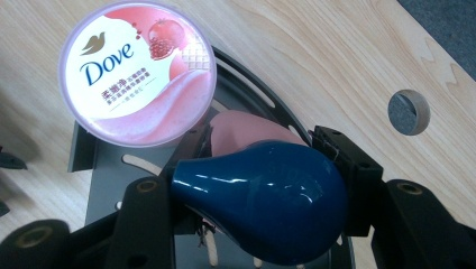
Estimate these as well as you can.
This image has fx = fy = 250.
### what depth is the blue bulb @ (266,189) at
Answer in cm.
Estimated at 6.9 cm.

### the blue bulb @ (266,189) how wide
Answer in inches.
Just about 1.7 in.

